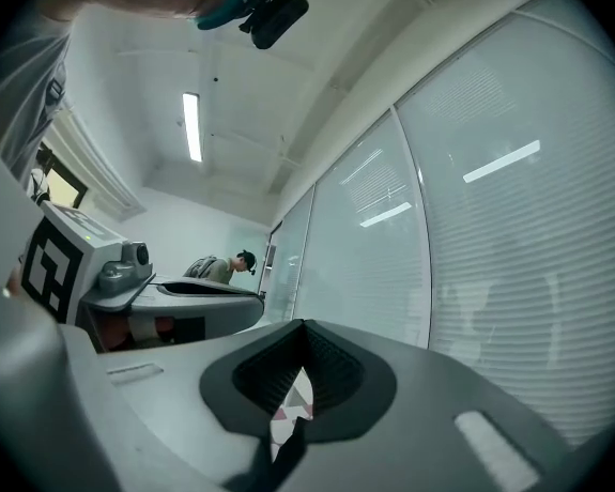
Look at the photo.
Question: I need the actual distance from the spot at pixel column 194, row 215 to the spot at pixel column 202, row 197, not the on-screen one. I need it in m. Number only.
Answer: 0.45

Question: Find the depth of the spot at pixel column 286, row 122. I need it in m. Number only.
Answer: 2.00

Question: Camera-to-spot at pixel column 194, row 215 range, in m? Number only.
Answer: 2.81

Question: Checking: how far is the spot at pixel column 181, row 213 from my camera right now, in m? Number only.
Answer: 2.69

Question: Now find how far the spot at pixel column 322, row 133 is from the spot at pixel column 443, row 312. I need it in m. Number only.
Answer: 2.46

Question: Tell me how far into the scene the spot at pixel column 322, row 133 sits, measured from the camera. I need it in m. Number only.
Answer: 2.02

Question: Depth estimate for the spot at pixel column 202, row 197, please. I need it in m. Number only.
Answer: 2.96

